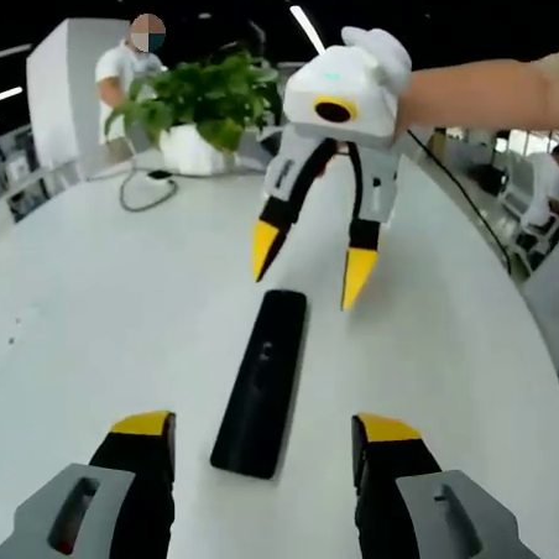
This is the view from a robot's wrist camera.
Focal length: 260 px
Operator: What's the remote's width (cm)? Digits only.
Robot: 3.9
